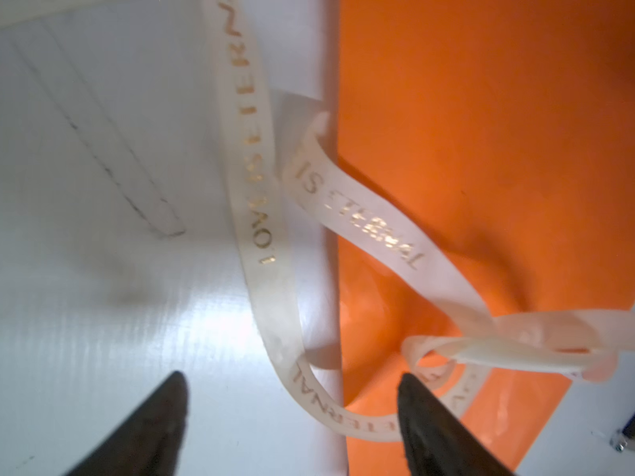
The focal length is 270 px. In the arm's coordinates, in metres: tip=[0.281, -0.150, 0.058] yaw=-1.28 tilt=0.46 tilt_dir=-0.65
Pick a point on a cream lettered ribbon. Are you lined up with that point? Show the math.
Cream lettered ribbon: at (256, 197)
Where the gripper would land: (254, 321)
Error right in the image ≈ 0.002 m
Error up in the image ≈ 0.061 m
Image right, in the arm's axes = (cos(yaw), sin(yaw)) = (cos(-1.28), sin(-1.28)) = (0.287, -0.958)
Image up, in the arm's axes = (-sin(yaw), cos(yaw)) = (0.958, 0.287)
Move = error right × image right + error up × image up = 0.002 × (0.287, -0.958) + 0.061 × (0.958, 0.287) = (0.059, 0.016) m
New position = tip + move = (0.281, -0.150) + (0.059, 0.016) = (0.340, -0.134) m
Distance to move = √(0.059² + 0.016²) = 0.061 m
Lined up (within 0.02 m)? 0.061 ≥ 0.02, so no
